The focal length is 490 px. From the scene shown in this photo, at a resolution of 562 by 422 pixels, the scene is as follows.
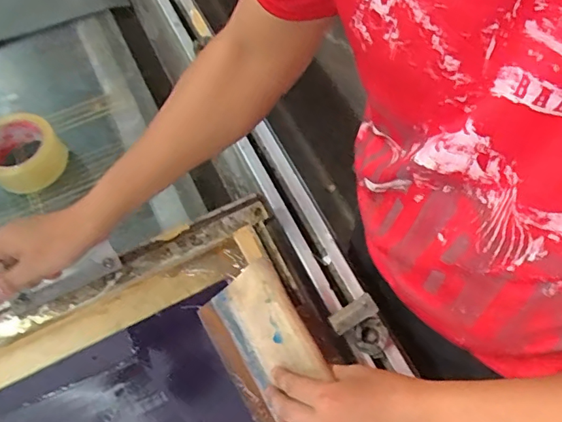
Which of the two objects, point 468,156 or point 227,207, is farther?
point 227,207

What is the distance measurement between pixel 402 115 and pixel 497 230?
0.338 ft

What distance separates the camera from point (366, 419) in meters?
0.403

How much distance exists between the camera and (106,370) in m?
0.547

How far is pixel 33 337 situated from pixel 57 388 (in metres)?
0.063

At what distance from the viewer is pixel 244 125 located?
0.494m

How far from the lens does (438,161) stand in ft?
0.999

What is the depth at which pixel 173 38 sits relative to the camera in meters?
0.819

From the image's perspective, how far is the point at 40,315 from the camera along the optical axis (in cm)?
54.1

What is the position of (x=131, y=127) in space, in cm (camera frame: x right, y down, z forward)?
(-22.5, -12.5, 75.6)

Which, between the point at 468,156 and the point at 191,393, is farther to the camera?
the point at 191,393

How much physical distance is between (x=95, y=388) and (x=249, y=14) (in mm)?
416

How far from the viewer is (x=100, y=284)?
55.7cm

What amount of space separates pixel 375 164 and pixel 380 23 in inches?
5.42

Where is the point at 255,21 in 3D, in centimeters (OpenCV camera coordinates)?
(-2.2, -16.9, 44.0)

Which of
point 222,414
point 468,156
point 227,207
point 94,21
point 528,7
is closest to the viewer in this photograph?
point 528,7

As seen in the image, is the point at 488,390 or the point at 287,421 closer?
the point at 488,390

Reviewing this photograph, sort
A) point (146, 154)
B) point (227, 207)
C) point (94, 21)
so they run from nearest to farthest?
point (146, 154), point (227, 207), point (94, 21)

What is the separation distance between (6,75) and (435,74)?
72.4 cm

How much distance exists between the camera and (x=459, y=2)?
0.238 metres

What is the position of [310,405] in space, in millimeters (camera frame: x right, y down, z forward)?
(27, 174, 434)

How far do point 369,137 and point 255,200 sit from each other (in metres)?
0.215

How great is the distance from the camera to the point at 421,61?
0.283 metres
